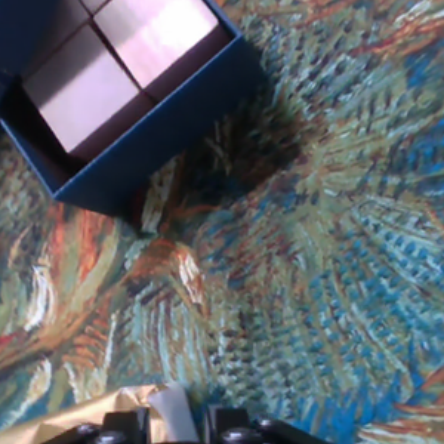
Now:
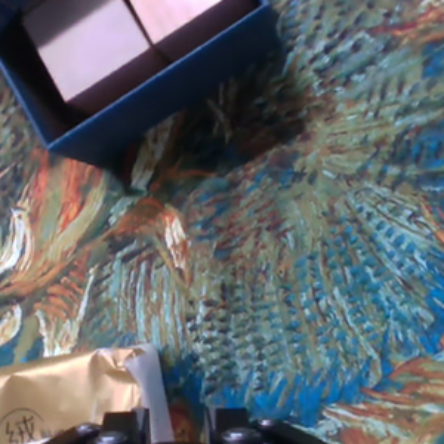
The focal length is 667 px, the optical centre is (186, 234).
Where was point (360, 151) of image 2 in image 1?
[357, 166]
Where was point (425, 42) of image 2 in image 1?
[405, 55]
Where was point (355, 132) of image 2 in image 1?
[350, 149]
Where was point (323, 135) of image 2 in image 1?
[319, 156]
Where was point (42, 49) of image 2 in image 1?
[42, 109]
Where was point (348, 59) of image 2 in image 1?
[333, 82]
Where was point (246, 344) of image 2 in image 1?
[272, 371]
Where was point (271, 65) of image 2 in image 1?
[261, 98]
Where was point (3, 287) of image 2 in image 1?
[32, 344]
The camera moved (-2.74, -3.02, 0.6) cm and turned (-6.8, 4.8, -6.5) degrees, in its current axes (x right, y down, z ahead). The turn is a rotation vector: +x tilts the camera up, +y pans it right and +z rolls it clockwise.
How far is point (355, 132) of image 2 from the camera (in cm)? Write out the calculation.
Same point in image 1: (350, 149)
Lens distortion: small
Without the rotation = (350, 149) rotated by (6.8, -4.8, 6.5) degrees = (308, 86)
Parallax in x = 308 - 355 = -47 px
Pixels from centre = 308 - 186 = 122 px
Depth = (focal length × move right - pixels from centre × move ahead) / parallax = (667 × (-2.74) - 122 × 0.6) / (-47) = (-1827.58 - 73.2) / (-47) = -1900.78 / (-47) = 40.4 cm
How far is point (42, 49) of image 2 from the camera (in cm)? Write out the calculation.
Same point in image 1: (42, 109)
Lens distortion: small
Without the rotation = (42, 109) rotated by (6.8, -4.8, 6.5) degrees = (-3, 1)
Parallax in y = 1 - 49 = -48 px
Pixels from centre = 1 - 234 = -233 px
Depth = (focal length × move down - pixels from centre × move ahead) / parallax = (667 × (-3.02) - (-233) × 0.6) / (-48) = (-2014.34 - (-139.8)) / (-48) = -1874.54 / (-48) = 39.1 cm
